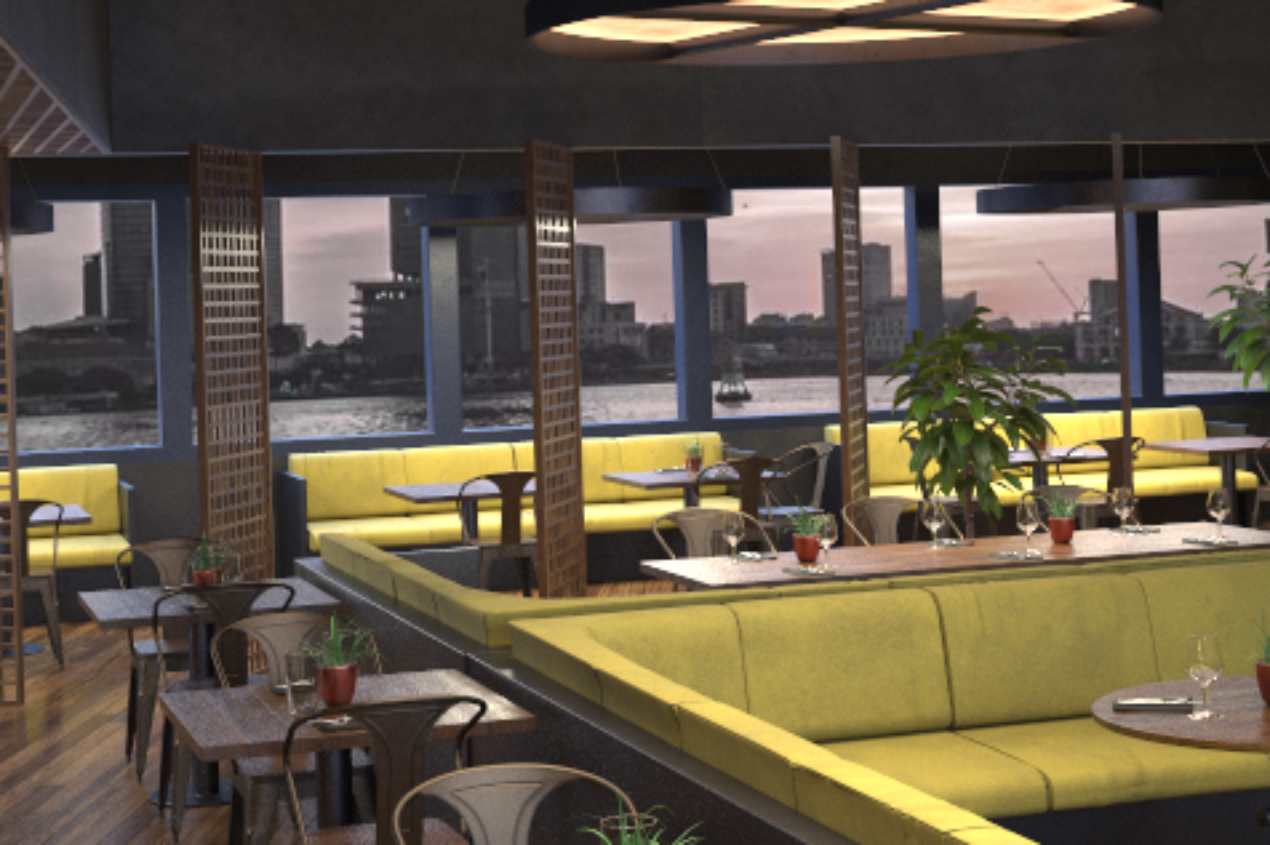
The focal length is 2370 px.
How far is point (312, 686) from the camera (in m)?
6.92
